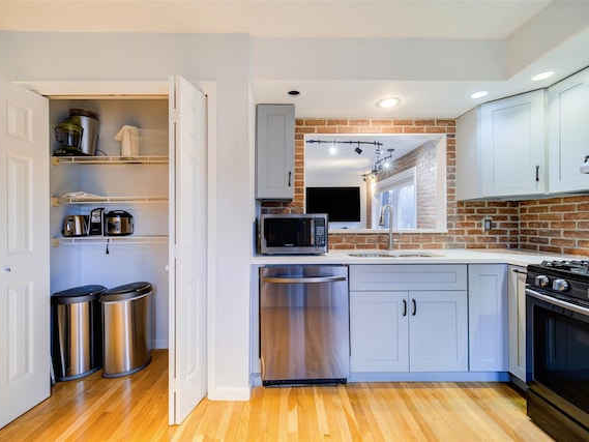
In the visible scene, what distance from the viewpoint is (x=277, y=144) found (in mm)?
2321

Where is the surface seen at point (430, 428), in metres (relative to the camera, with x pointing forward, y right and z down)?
(1.61, 0.77, 1.18)

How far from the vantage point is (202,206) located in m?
1.88

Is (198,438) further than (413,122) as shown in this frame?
No

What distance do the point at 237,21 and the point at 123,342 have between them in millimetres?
2419

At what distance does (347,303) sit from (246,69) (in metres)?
1.75

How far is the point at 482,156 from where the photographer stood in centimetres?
234

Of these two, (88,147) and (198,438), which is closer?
(198,438)

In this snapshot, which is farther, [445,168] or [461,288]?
[445,168]

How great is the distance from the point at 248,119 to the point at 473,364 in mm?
2342

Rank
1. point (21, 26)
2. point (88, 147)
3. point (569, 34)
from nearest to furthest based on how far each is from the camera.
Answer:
point (569, 34)
point (21, 26)
point (88, 147)

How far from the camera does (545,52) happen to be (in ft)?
5.53

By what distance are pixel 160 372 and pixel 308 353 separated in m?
1.21

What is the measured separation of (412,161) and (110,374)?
3760 millimetres

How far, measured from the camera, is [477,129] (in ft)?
7.74

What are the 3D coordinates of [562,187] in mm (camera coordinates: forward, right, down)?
(1967, 1881, -232)

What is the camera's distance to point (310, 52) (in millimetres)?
1963

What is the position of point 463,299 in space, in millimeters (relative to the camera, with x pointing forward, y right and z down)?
(2020, 1209, 563)

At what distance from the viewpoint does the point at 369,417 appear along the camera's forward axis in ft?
5.58

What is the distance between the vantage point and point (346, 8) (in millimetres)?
1702

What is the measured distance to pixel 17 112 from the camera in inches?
69.7

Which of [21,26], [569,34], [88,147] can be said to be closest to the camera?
[569,34]

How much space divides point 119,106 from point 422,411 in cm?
335
